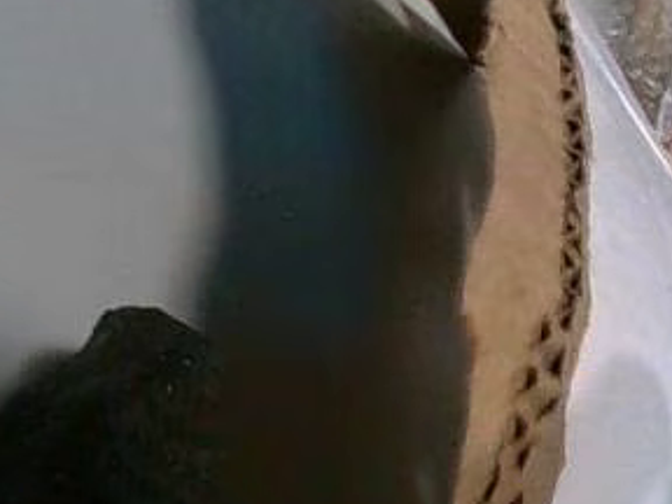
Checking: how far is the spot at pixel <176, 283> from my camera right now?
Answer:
~0.127 meters
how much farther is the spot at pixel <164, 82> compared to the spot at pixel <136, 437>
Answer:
~0.060 meters
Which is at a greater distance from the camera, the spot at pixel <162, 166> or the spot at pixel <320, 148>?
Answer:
The spot at pixel <320, 148>
